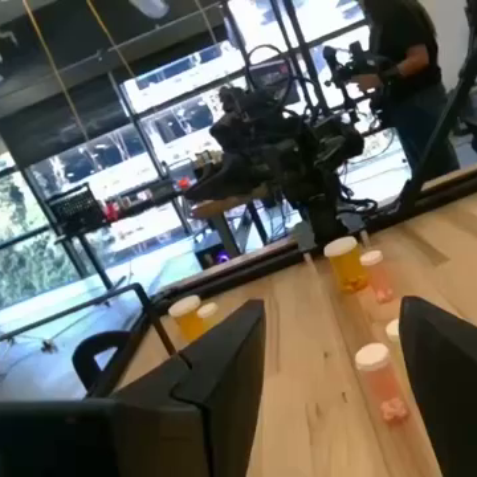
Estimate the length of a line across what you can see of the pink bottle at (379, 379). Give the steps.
True span: about 6.7 cm
Edges: (368, 345), (394, 422)
Span in pixels = sqrt((394 - 368)^2 + (422 - 345)^2) = 81 px
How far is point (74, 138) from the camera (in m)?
3.781
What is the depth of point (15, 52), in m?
3.617
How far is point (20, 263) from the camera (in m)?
3.985
